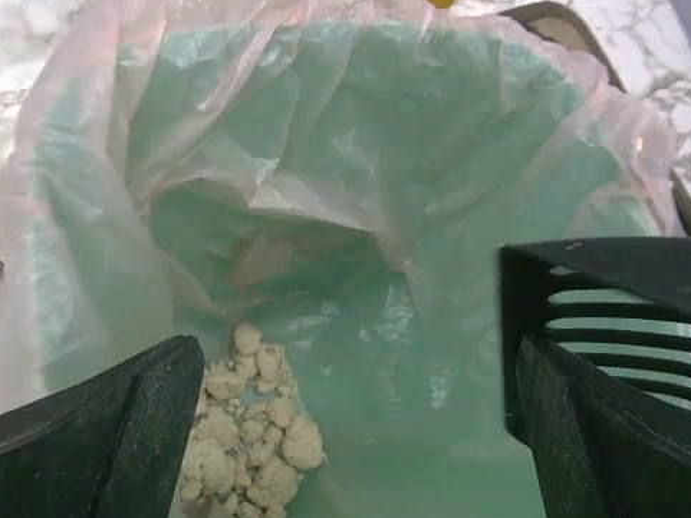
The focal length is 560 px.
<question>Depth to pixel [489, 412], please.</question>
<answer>293 mm</answer>
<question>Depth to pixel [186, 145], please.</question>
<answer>192 mm</answer>
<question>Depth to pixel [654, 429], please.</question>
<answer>80 mm</answer>
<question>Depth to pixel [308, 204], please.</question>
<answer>263 mm</answer>
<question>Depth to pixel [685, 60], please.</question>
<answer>694 mm</answer>
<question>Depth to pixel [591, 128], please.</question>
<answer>217 mm</answer>
